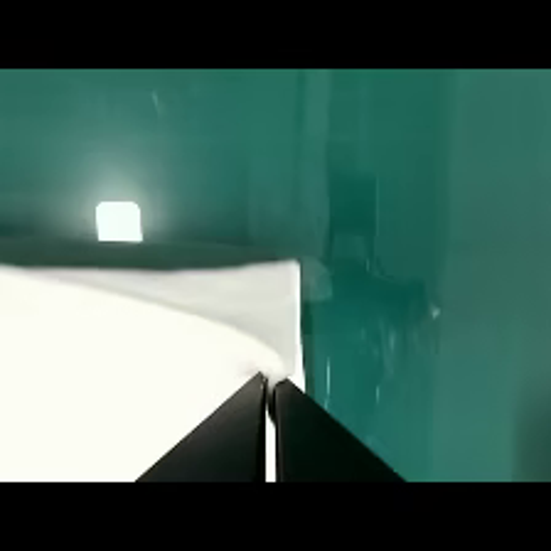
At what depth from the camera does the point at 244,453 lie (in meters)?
0.12

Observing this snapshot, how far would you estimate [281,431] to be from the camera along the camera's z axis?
0.13 metres

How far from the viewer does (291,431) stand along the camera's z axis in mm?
130

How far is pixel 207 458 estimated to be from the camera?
111 mm

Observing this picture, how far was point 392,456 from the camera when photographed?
0.28 metres

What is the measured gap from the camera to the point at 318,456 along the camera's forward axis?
4.49 inches
